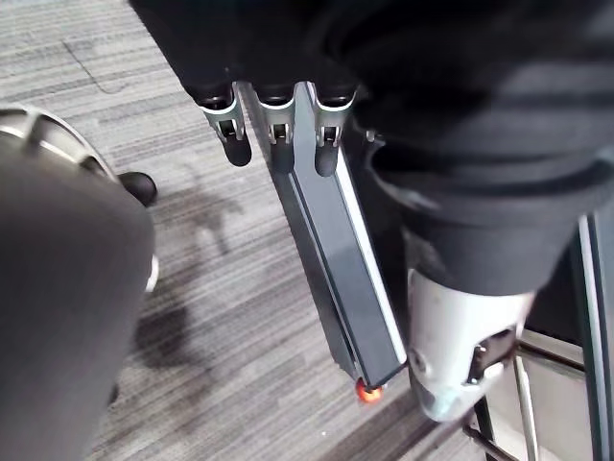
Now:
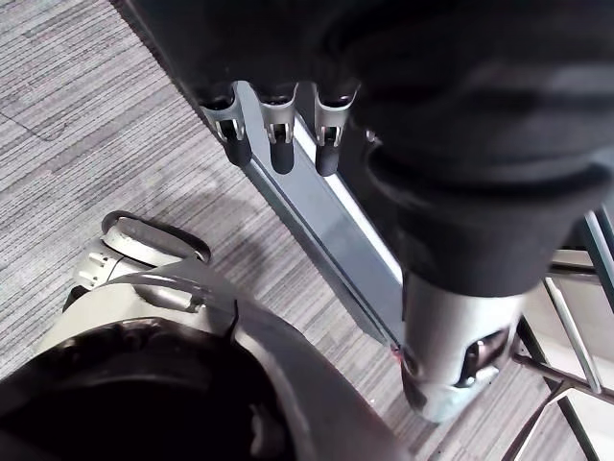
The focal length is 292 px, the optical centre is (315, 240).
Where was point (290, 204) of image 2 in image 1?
[309, 219]
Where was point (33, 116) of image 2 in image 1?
[100, 67]
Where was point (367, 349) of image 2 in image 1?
[334, 380]
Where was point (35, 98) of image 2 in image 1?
[108, 52]
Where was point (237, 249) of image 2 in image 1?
[243, 246]
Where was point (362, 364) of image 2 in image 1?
[324, 393]
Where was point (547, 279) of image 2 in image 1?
[517, 358]
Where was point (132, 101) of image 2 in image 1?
hidden
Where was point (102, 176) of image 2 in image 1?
[143, 140]
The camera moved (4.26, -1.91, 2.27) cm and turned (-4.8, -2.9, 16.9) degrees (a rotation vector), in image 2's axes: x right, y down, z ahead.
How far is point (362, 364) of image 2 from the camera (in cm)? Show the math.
In image 1: (324, 393)
Lens distortion: small
Without the rotation = (324, 393) rotated by (4.8, 2.9, -16.9) degrees = (377, 353)
Shift in x = 377 - 362 = 15 px
Pixels from centre = 377 - 315 = 62 px
Depth = (focal length * move right - pixels from centre * move ahead) / shift = (292 * 4.26 - 62 * 2.27) / 15 = (1243.92 - 140.74) / 15 = 1103.18 / 15 = 73.5 cm
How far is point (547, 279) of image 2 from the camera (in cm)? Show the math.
In image 1: (517, 358)
Lens distortion: small
Without the rotation = (517, 358) rotated by (4.8, 2.9, -16.9) degrees = (558, 269)
Shift in x = 558 - 547 = 11 px
Pixels from centre = 558 - 315 = 243 px
Depth = (focal length * move right - pixels from centre * move ahead) / shift = (292 * 4.26 - 243 * 2.27) / 11 = (1243.92 - 551.61) / 11 = 692.31 / 11 = 62.9 cm
